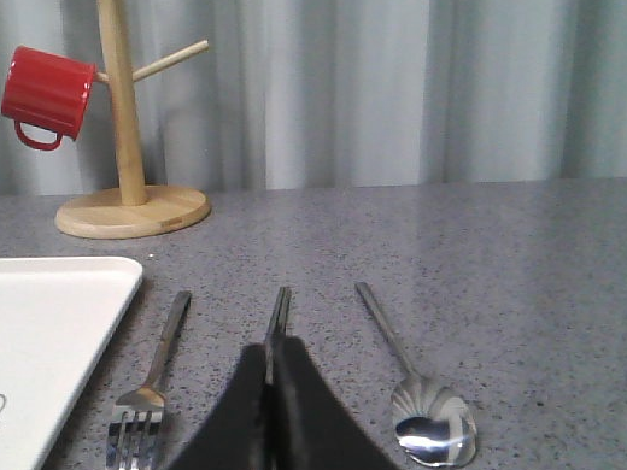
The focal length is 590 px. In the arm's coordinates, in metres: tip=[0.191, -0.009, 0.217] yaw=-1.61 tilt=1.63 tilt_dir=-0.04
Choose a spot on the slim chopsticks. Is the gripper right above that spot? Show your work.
Slim chopsticks: pixel (279, 310)
Spot straight below the gripper: below the picture
Offset right in the picture ~ -0.002 m
Offset up in the picture ~ 0.250 m
Picture right, in the arm's axes = (cos(yaw), sin(yaw)) = (cos(-1.61), sin(-1.61)) = (-0.039, -0.999)
Picture up, in the arm's axes = (-sin(yaw), cos(yaw)) = (0.999, -0.039)
Move = offset right * picture right + offset up * picture up = -0.002 * (-0.039, -0.999) + 0.250 * (0.999, -0.039) = (0.250, -0.008) m
Goal = tip + move = (0.191, -0.009) + (0.250, -0.008) = (0.441, -0.017) m
Length of the move = sqrt(0.250**2 + (-0.008)**2) = 0.250 m
Lined up (within 0.02 m)? 0.250 >= 0.02, so no
